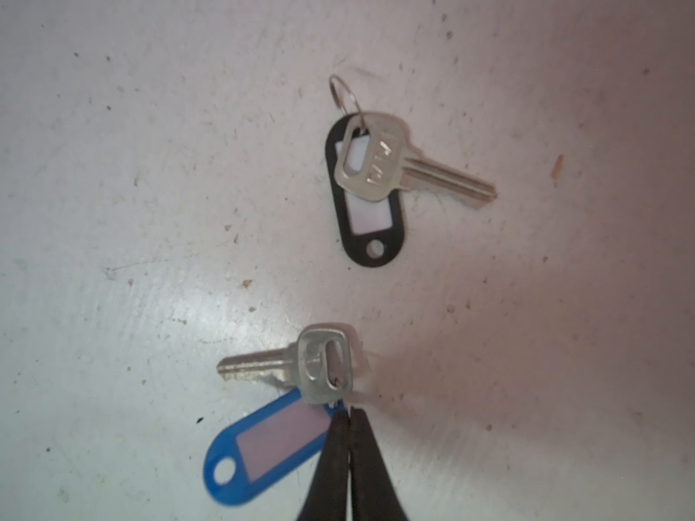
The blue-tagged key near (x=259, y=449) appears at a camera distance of 11.0 cm.
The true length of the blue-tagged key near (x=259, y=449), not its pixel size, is 5.9 cm.
